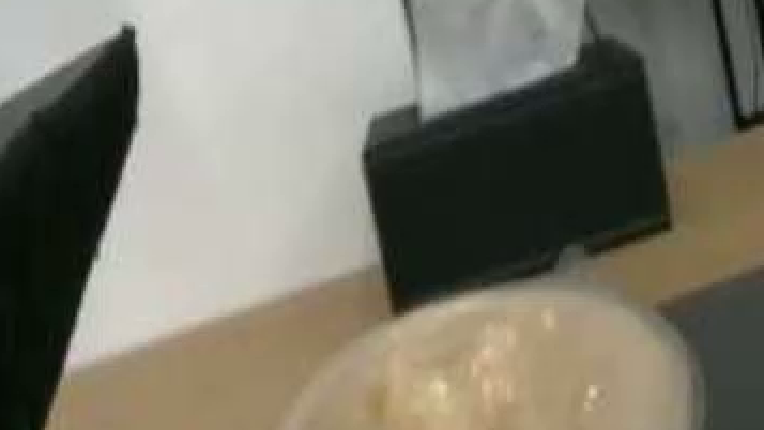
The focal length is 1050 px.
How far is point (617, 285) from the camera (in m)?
0.644
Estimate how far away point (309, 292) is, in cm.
85.0
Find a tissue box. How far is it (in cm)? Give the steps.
Pixel: (538, 172)
Edge pixels: (375, 223), (655, 127)
Apparent size = √((655 − 375)² + (223 − 127)²) = 296 px
Real size ≈ 19.4 cm
Distance = focal length × real size ÷ apparent size = 1050 × 19.4 ÷ 296 = 68.8 cm
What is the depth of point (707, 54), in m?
3.246
